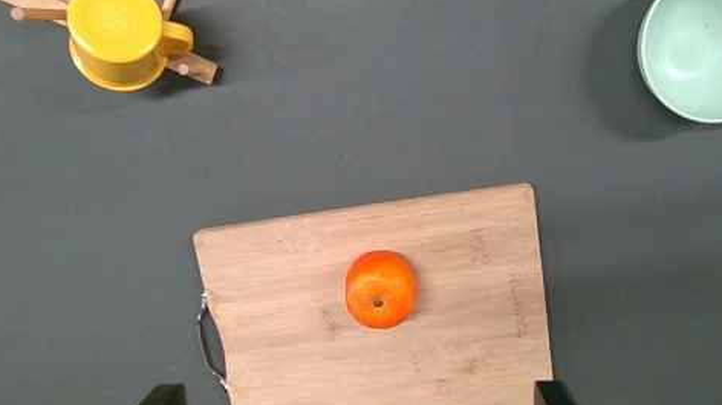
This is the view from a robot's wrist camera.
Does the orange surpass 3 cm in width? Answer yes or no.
Yes
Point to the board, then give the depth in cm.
(366, 384), 60.1 cm
